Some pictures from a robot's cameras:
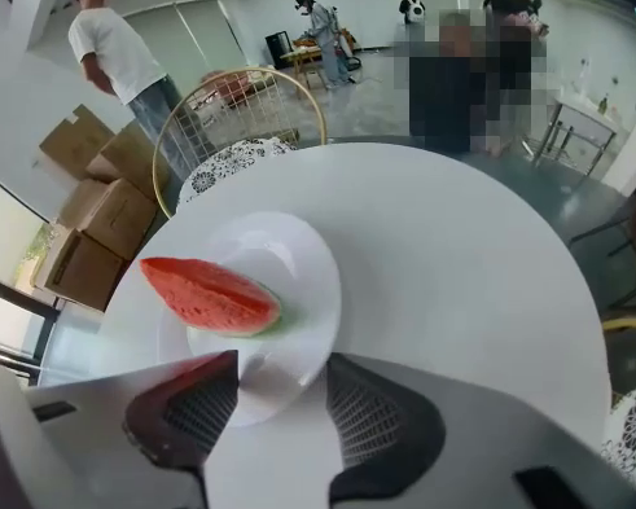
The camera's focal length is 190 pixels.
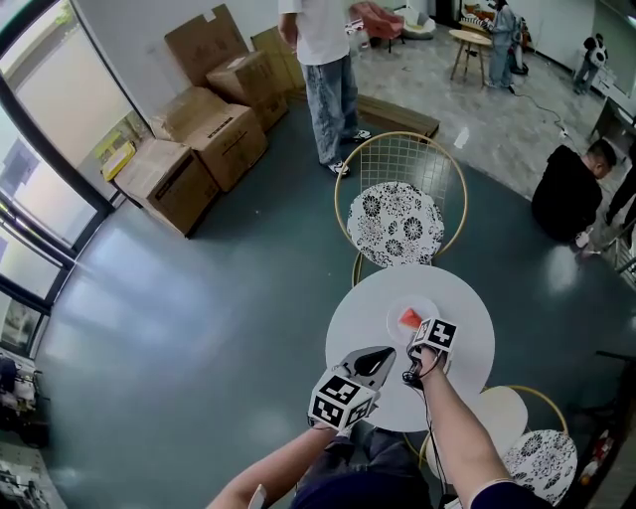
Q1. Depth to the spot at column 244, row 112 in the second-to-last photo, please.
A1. 284.1 cm

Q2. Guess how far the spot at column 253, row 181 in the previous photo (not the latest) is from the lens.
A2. 19.8 cm

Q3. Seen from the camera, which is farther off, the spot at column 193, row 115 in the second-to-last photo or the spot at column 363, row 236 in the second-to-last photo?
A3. The spot at column 193, row 115 in the second-to-last photo

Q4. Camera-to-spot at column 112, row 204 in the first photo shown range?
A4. 99.2 cm

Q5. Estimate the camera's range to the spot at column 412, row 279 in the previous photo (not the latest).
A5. 12.6 cm

